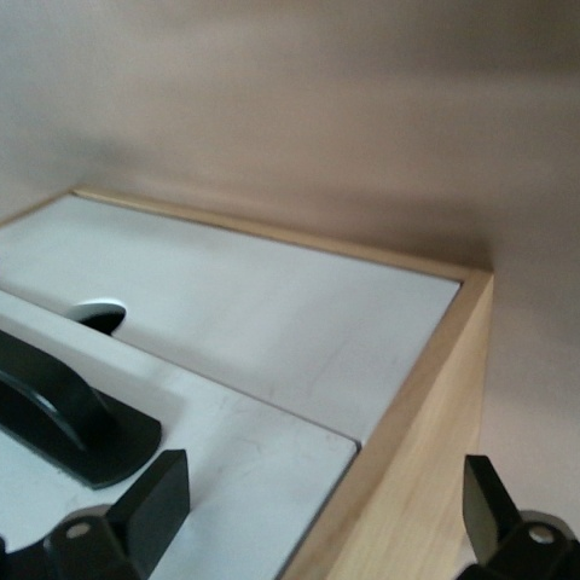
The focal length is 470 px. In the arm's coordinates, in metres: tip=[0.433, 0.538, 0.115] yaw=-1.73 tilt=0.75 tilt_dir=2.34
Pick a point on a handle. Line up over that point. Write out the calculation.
Handle: at (56, 412)
Going straight down, the gripper lands at: (447, 280)
Error right in the image ≈ -0.075 m
Error up in the image ≈ 0.027 m (measured in the arm's xy plane; from this camera angle, the point appears below the landing spot)
Image right, in the arm's axes = (cos(yaw), sin(yaw)) = (cos(-1.73), sin(-1.73)) = (-0.159, -0.987)
Image up, in the arm's axes = (-sin(yaw), cos(yaw)) = (0.987, -0.159)
Move = error right × image right + error up × image up = -0.075 × (-0.159, -0.987) + 0.027 × (0.987, -0.159) = (0.039, 0.070) m
Goal = tip + move = (0.433, 0.538) + (0.039, 0.070) = (0.472, 0.608) m
Distance to move = √(0.039² + 0.070²) = 0.080 m
Lined up before moving (within 0.02 m)? 0.080 ≥ 0.02, so no
